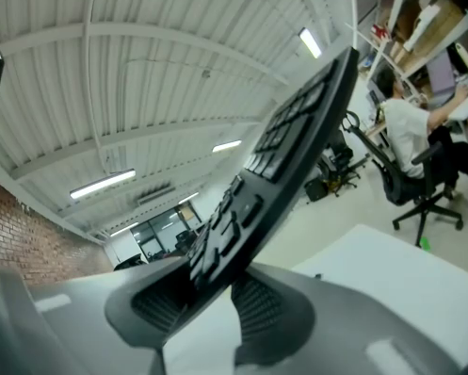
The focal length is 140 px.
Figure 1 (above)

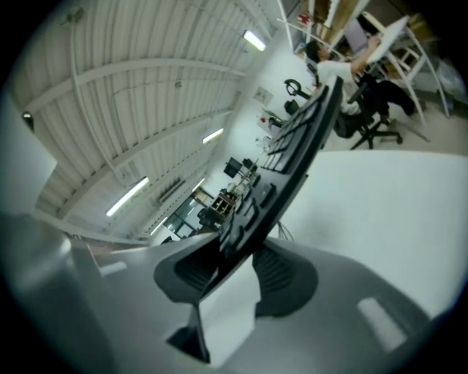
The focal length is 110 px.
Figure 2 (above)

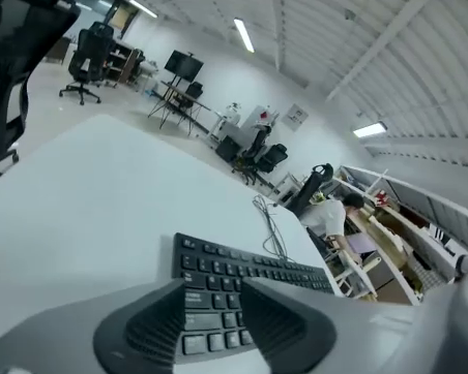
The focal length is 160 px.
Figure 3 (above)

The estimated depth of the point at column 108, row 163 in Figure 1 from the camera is 1.9 metres.
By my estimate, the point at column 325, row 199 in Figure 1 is 2.7 metres from the camera.
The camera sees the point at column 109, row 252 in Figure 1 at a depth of 3.4 metres.
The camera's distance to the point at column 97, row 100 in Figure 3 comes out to 1.7 metres.
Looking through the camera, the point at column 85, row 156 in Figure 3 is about 0.2 metres away.
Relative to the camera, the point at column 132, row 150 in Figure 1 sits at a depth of 2.2 metres.
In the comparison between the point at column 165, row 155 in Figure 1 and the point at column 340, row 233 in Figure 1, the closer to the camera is the point at column 340, row 233 in Figure 1.
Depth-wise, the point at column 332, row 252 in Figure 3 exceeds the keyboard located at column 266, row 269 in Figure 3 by 1.5 metres.
